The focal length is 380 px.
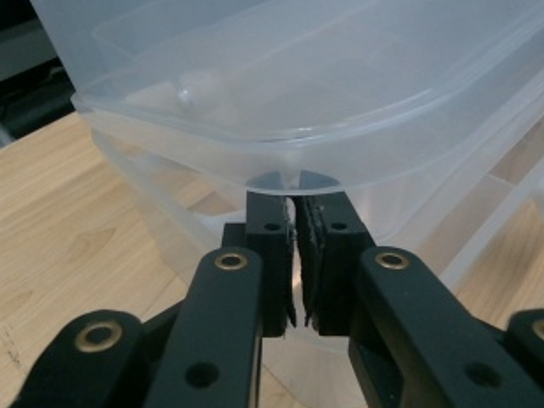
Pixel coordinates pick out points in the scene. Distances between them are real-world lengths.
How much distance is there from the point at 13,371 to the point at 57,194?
0.489 feet

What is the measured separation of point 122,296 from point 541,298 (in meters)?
0.25

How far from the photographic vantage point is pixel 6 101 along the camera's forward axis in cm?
171.9

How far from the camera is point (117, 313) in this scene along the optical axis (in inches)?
2.49

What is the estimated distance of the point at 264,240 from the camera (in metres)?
0.09

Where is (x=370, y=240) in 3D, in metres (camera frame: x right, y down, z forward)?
(0.022, 0.008, 0.086)

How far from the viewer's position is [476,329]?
5.9 cm

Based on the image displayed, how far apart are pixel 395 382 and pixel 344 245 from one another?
0.094 feet

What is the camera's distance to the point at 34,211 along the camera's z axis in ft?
0.99

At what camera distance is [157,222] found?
254 mm

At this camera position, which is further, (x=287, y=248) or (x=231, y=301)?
(x=287, y=248)

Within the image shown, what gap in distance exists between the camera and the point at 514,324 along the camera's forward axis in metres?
0.06

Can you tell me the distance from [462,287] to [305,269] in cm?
17.6

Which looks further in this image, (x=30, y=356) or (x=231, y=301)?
(x=30, y=356)

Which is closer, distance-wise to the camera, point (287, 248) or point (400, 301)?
point (400, 301)

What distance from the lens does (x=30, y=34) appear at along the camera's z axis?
1365mm

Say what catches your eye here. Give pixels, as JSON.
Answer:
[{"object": "box", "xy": [345, 94]}]

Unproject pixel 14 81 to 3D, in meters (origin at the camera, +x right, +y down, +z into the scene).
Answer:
(-1.178, -0.561, 1.714)
